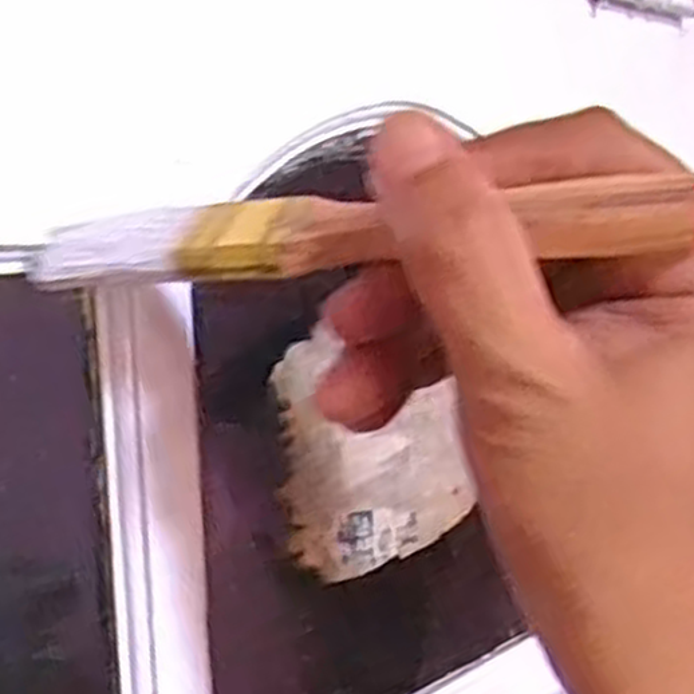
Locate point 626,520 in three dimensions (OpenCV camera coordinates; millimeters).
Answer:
(54, 34, 202)

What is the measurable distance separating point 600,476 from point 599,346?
26 millimetres

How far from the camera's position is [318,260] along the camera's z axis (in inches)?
8.88

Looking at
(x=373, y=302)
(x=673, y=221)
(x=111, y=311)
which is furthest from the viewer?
(x=111, y=311)

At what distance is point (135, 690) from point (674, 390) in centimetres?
17.7

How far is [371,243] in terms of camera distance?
0.726 ft

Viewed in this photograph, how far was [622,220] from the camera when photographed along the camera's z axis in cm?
19.7

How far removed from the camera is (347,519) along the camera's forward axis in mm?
360

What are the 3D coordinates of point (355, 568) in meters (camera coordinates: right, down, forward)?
(0.003, 0.078, 0.364)

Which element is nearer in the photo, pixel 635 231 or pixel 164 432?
pixel 635 231

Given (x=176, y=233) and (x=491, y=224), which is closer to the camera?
(x=491, y=224)

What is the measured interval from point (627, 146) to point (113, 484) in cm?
16.3

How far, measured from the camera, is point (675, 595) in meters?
0.205

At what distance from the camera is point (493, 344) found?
0.657 ft

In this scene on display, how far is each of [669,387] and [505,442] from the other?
33 mm

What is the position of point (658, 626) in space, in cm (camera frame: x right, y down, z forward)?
(6.1, 5.5, 20.5)

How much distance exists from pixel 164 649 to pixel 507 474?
0.133 metres

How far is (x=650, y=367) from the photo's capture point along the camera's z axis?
20.3 centimetres

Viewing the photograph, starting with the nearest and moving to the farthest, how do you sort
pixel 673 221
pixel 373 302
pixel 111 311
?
pixel 673 221 < pixel 373 302 < pixel 111 311

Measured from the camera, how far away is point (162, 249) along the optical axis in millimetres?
239

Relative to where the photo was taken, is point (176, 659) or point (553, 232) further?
point (176, 659)

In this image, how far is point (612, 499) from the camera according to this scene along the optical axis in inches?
7.93
